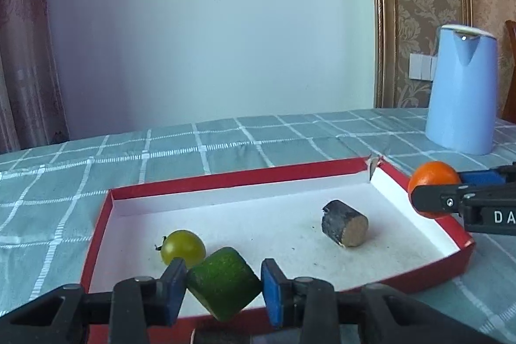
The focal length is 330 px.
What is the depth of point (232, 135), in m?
0.590
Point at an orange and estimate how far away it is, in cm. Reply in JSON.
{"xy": [434, 172], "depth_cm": 20.1}
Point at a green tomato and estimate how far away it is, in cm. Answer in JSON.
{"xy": [184, 245], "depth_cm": 25.4}
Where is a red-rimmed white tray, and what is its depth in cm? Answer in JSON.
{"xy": [264, 213], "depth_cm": 34.2}
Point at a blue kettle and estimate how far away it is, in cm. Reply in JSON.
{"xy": [461, 117], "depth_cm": 47.0}
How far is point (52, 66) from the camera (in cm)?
114.1
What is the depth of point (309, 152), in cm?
49.3
